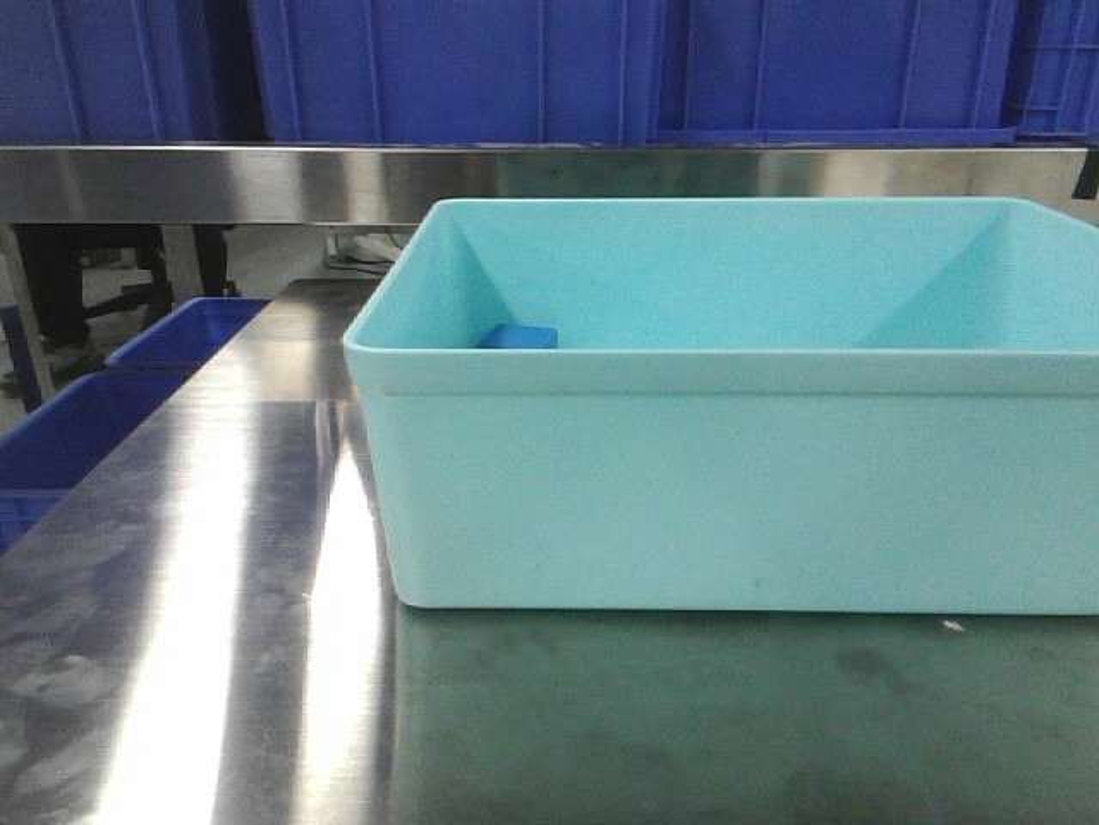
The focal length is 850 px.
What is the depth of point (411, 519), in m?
0.277
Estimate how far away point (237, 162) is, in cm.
65.3
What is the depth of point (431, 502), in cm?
27.4
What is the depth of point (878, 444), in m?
0.263
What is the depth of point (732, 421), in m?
0.260
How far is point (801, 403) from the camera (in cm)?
25.7
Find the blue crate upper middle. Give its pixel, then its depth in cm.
(359, 71), 69.8 cm
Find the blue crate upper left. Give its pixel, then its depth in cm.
(72, 71), 68.1 cm
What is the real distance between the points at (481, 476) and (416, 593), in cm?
5.3
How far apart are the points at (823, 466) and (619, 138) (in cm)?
51.0
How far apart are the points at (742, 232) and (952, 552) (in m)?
0.237
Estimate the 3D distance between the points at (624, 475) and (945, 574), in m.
0.114
